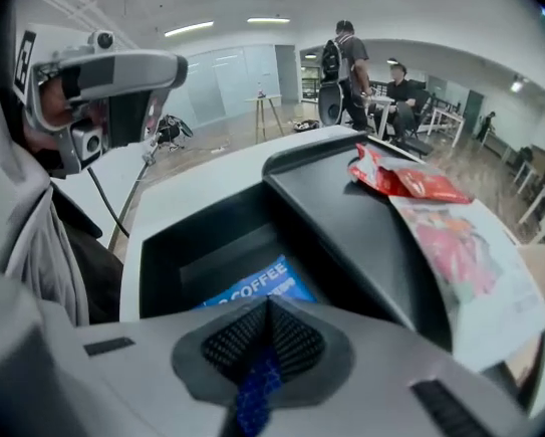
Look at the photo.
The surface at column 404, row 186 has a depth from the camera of 8.8 cm.
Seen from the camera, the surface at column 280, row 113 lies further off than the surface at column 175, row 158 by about 136.0 cm.
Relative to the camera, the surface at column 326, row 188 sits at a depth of 10.5 cm.
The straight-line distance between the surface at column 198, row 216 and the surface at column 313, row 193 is 9.5 cm.
